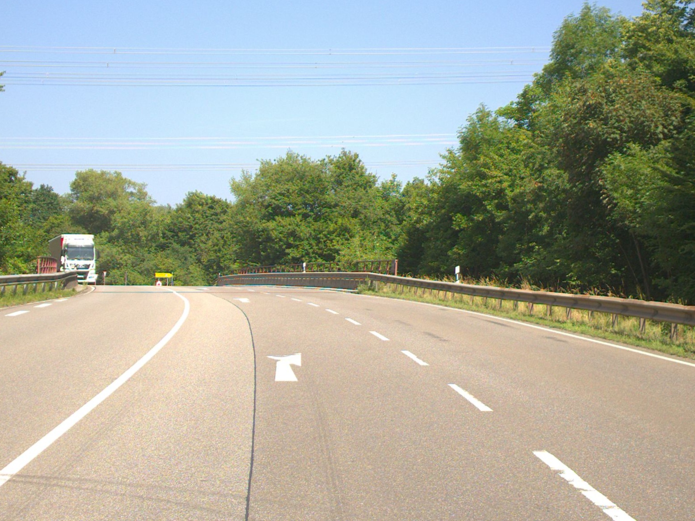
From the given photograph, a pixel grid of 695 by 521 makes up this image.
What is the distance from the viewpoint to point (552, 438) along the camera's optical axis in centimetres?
1238

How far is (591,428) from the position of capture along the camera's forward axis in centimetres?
1323

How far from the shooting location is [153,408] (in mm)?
14411

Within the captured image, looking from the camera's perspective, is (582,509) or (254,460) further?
(254,460)

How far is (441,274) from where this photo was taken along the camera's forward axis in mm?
60960

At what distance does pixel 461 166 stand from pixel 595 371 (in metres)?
42.9

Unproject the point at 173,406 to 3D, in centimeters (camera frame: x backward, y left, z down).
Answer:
(-1444, 162, 136)

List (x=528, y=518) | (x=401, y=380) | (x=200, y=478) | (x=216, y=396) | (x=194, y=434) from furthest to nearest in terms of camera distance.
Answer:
1. (x=401, y=380)
2. (x=216, y=396)
3. (x=194, y=434)
4. (x=200, y=478)
5. (x=528, y=518)

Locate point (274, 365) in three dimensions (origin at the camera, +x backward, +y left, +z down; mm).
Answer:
(-19976, 941, 1349)

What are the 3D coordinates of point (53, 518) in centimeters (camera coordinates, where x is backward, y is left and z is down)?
(-862, 164, 143)

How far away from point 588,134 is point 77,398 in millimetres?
31498

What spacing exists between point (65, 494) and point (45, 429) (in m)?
3.39

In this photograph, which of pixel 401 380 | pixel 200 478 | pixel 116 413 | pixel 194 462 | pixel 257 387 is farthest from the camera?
pixel 401 380

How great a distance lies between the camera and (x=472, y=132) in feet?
207

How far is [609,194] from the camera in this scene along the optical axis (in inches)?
1875

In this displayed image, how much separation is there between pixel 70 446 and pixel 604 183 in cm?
3426

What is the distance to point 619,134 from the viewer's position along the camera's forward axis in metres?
43.3

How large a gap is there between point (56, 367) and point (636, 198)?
79.3 feet

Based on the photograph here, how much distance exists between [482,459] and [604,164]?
34429mm

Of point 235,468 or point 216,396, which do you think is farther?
point 216,396

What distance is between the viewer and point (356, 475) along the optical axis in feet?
33.9

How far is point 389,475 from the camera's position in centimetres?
1038

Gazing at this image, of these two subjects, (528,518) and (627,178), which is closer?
(528,518)
